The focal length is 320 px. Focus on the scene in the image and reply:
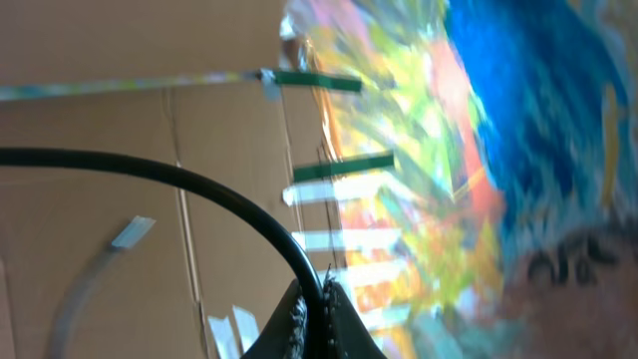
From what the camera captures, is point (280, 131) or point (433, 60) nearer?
point (280, 131)

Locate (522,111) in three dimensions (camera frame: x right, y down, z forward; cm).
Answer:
(65.1, -22.2, 103.1)

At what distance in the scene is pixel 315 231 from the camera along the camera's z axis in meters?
0.935

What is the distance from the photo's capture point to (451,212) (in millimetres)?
1006

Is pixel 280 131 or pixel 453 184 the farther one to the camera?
pixel 453 184

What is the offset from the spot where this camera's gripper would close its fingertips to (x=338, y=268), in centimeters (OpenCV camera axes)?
(5.4, 22.3, 84.4)

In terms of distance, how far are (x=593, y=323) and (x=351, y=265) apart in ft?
2.354

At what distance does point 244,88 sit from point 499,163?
825 millimetres

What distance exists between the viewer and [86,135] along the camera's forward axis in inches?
33.20

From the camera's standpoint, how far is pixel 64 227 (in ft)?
2.705

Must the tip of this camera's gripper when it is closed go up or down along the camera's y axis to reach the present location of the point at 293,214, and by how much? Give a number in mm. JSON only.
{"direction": "down", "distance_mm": 65}

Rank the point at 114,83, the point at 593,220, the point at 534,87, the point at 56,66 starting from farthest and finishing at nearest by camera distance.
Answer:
the point at 534,87, the point at 593,220, the point at 114,83, the point at 56,66

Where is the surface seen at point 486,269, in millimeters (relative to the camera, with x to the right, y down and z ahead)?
(523, 281, 1009)

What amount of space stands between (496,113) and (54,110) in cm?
127.7

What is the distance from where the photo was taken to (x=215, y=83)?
902 mm

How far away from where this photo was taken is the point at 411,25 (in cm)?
100.5

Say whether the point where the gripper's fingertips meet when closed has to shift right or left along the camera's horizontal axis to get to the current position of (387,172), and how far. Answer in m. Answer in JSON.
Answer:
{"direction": "right", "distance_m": 0.204}

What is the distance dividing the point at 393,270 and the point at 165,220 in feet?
2.167

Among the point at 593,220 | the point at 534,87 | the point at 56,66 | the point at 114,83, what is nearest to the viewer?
the point at 56,66

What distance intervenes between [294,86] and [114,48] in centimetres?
44.9

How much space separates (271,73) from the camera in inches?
36.58

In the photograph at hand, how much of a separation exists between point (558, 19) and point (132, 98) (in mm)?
1239

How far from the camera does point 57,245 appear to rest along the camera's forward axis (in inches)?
32.26

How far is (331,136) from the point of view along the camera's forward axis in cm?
95.3

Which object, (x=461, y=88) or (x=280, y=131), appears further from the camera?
(x=461, y=88)

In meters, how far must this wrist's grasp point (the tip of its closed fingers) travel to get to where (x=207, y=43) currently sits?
0.711

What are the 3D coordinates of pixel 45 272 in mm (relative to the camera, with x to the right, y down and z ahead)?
(-697, 235, 812)
